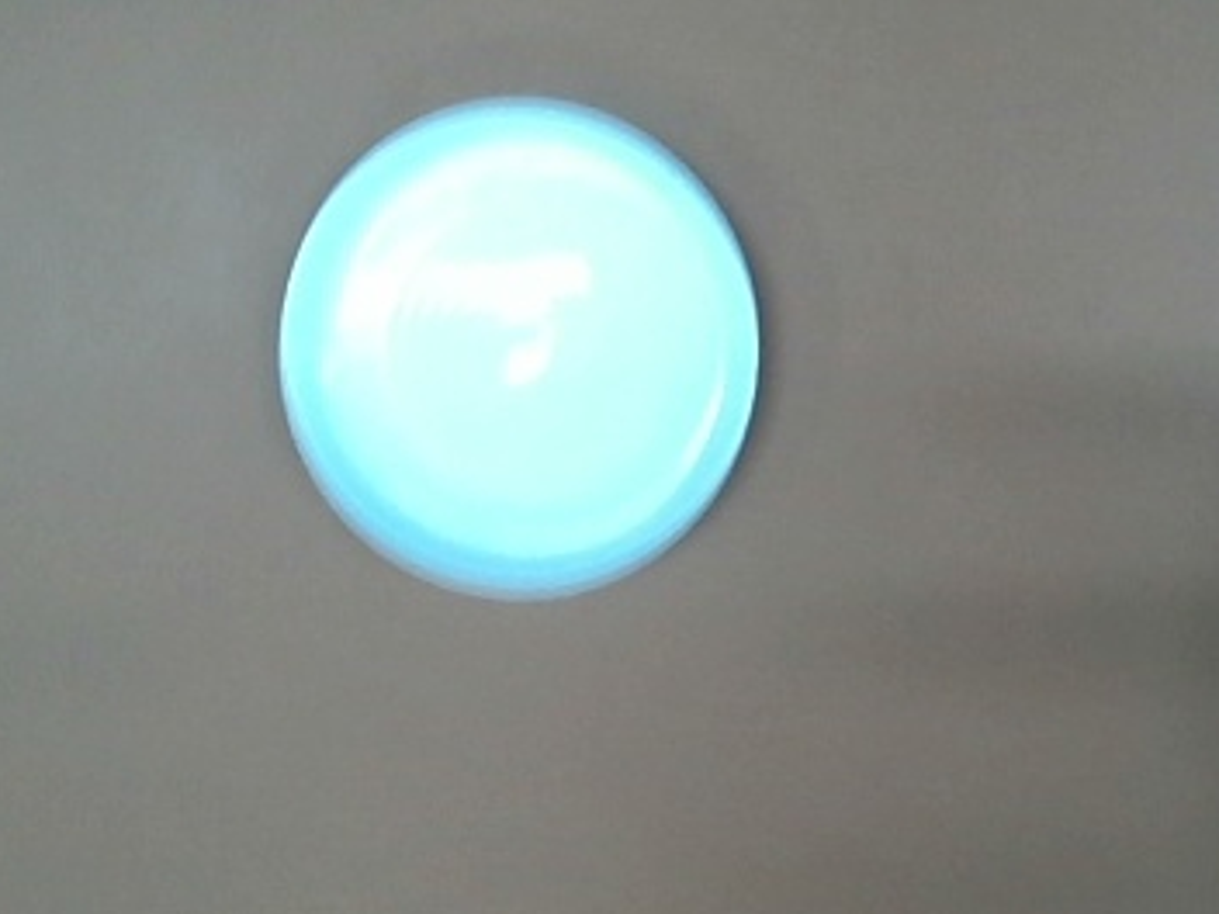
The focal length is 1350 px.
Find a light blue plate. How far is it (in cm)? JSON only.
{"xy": [517, 347], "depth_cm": 52.7}
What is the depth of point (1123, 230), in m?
0.525
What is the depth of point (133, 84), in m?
0.524
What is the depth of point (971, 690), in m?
0.552
